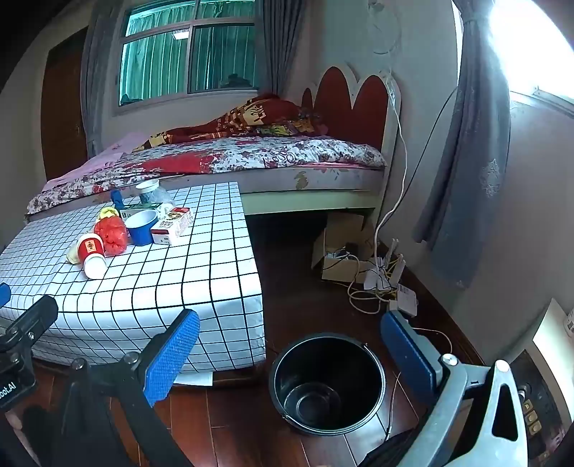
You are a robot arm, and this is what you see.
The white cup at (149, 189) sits 494 mm from the camera.
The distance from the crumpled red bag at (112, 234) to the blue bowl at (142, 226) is 74 mm.
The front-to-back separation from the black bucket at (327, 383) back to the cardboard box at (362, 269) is 386 mm.
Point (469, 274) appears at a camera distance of 481 mm.
